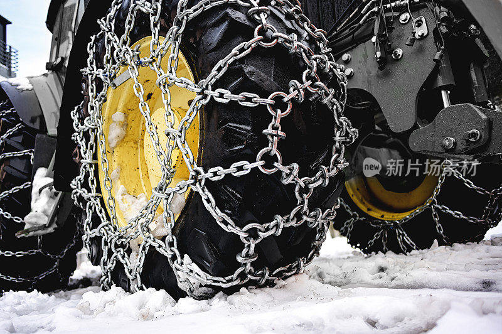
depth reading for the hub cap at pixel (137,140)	160 centimeters
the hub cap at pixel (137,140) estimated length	64 centimeters
